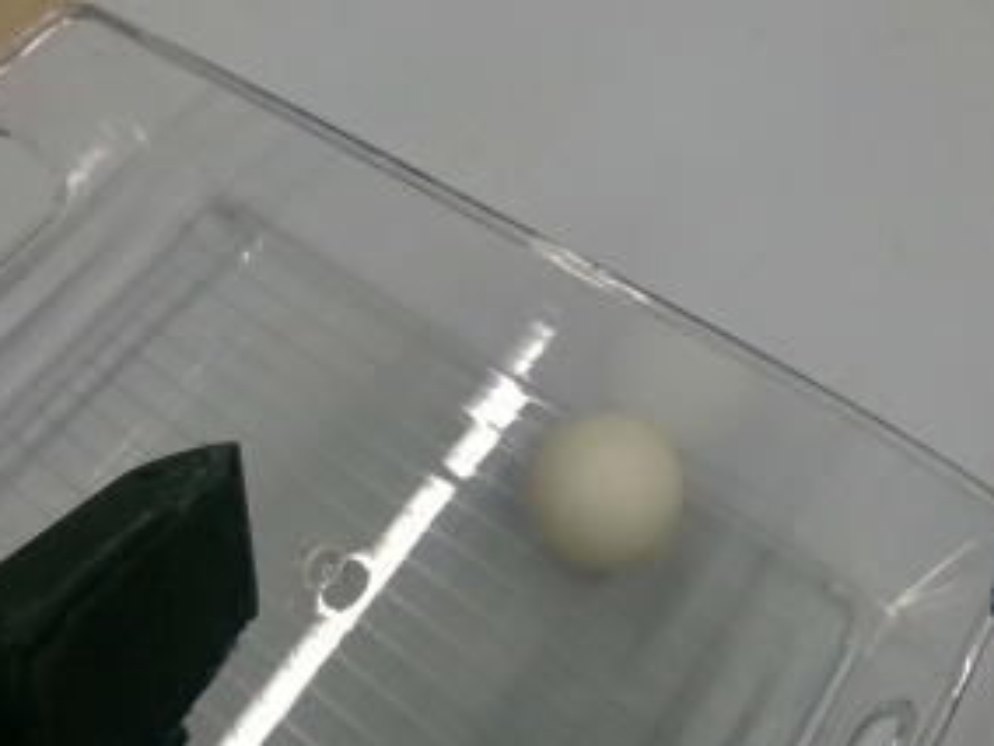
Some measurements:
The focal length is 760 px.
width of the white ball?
0.041 m
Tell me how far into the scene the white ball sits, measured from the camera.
0.189 m
